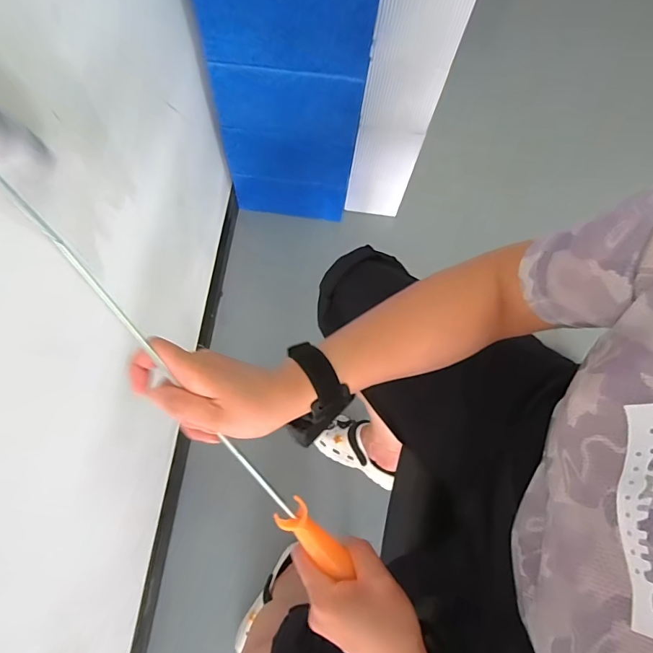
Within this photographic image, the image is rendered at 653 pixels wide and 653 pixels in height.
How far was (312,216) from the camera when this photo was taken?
3.863ft

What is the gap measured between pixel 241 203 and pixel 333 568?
3.279 ft

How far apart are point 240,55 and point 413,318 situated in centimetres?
66.2

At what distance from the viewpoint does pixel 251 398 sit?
29.8 cm

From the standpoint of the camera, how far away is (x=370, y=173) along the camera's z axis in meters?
1.08

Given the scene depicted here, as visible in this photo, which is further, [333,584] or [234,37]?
[234,37]

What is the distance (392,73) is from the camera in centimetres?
83.1

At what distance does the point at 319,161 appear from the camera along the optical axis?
39.66 inches

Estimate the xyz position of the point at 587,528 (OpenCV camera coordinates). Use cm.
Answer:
(16.0, 12.6, 26.0)

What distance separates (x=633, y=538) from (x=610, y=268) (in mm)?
160

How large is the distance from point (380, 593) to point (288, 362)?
0.19 metres

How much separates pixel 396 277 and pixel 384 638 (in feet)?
1.47

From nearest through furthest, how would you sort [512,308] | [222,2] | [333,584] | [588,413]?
[588,413] → [333,584] → [512,308] → [222,2]

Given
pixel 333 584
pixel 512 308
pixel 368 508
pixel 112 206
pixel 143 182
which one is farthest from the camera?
pixel 368 508

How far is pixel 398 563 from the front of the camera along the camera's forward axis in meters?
0.50

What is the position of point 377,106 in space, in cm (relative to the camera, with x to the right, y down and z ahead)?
(10.0, -44.8, 88.7)

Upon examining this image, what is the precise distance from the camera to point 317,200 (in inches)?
44.36

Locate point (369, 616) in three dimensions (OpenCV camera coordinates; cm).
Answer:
(3.2, 22.0, 30.0)

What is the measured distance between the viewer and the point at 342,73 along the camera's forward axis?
78.0 cm

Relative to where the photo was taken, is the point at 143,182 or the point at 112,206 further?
the point at 143,182

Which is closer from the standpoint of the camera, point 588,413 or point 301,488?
point 588,413

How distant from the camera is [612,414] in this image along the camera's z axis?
0.27 metres

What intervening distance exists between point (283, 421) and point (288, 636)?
0.32m
